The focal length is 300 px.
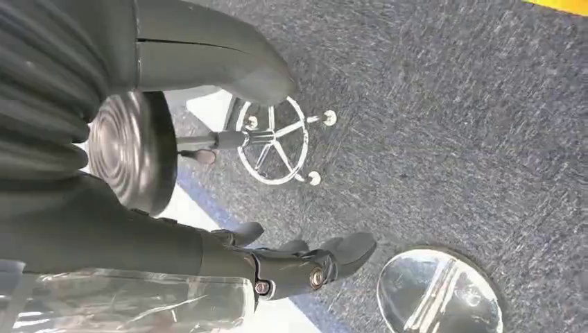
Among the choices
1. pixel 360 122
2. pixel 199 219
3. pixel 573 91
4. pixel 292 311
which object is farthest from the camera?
pixel 199 219

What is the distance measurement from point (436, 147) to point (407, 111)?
131 mm

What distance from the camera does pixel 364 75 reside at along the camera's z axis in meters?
0.924

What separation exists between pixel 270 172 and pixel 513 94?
0.822 m

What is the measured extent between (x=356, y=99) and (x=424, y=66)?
0.216 m

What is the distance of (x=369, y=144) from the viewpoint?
948mm

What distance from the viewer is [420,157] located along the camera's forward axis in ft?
2.829

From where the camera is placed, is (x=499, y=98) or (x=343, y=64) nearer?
(x=499, y=98)

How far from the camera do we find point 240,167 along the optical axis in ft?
4.315

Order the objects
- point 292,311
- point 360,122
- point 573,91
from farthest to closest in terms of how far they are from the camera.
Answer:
point 292,311 → point 360,122 → point 573,91

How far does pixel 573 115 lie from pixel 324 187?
68.7 centimetres

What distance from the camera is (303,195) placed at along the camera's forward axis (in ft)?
3.737

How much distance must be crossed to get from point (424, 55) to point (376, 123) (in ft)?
0.745

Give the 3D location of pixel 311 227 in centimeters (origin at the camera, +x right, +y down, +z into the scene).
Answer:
(6.5, 22.5, 114.1)

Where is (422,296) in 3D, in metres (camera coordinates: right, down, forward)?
(0.392, 0.392, 0.912)

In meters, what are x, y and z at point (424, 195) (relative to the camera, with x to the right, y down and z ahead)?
(0.379, 0.080, 0.871)

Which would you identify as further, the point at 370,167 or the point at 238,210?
the point at 238,210

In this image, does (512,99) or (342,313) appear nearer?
(512,99)

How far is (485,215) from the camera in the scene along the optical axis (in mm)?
786

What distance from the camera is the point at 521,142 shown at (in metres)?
0.716

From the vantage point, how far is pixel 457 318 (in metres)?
0.860

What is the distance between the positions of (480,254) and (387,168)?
34.0cm

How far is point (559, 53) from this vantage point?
65.3 cm
